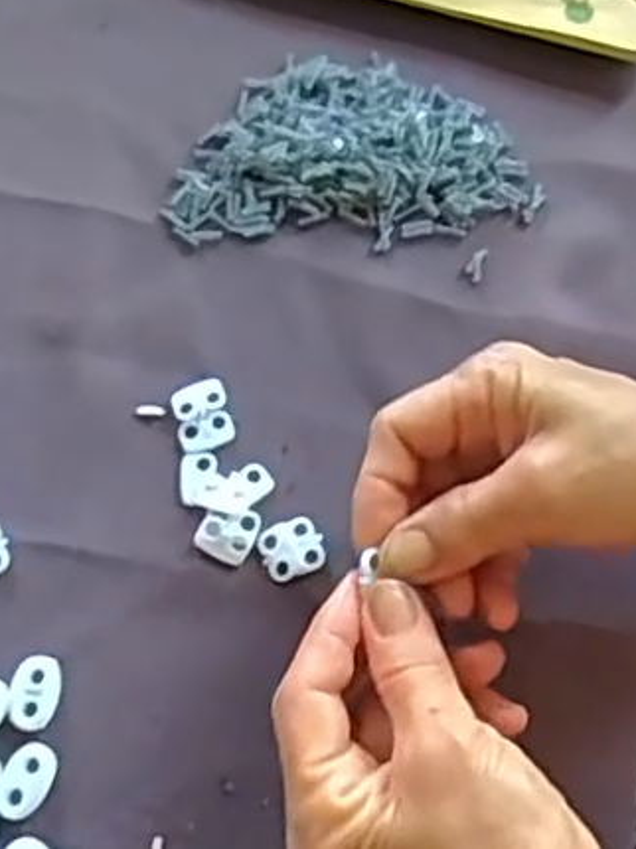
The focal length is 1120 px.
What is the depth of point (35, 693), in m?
0.360
